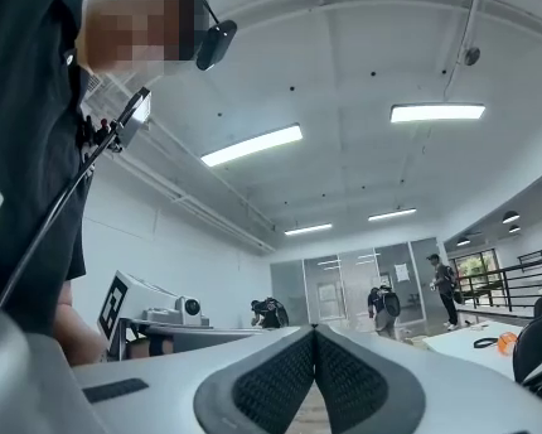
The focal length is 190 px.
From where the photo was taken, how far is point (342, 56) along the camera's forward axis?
69.21 inches

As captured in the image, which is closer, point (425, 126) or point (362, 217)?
point (425, 126)

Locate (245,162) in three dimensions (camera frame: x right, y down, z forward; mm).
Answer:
(-504, -1036, 3620)

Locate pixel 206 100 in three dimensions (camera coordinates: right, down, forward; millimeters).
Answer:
(-922, -1560, 2400)

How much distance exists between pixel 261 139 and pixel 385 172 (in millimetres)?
3205

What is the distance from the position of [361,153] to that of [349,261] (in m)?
3.13

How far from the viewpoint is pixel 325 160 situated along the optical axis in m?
3.54

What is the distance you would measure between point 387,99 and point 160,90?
3.08 metres

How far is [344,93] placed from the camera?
223.1 cm

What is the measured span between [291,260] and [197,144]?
13.281 feet

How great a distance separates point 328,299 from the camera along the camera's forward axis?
4.92 metres

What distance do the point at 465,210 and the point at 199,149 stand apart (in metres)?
5.79

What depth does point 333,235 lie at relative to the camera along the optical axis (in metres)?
5.43

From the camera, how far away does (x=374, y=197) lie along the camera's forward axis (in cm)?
478.2

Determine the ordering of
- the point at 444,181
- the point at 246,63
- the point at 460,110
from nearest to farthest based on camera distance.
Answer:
the point at 460,110 < the point at 246,63 < the point at 444,181

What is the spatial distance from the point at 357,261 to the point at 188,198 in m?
4.50

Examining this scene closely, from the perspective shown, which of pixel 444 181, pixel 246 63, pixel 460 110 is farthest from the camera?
pixel 444 181

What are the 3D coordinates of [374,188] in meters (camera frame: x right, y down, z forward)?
(2.638, -0.775, 4.384)

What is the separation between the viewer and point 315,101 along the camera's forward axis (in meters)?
2.39

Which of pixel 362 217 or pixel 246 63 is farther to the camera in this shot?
pixel 362 217

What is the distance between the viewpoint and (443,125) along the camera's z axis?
2.31 meters

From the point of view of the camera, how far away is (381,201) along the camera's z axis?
16.096 feet

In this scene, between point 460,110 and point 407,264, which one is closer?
point 460,110
